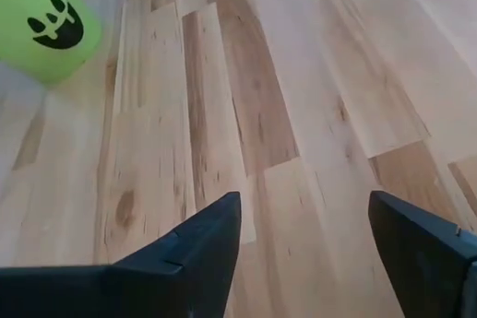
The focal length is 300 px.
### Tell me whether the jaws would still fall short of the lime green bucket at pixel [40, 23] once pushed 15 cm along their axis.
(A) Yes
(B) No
A

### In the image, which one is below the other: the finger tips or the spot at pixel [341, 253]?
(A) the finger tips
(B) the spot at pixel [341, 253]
B

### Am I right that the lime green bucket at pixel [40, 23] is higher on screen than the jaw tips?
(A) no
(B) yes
B

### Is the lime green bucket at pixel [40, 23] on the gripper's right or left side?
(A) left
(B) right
A

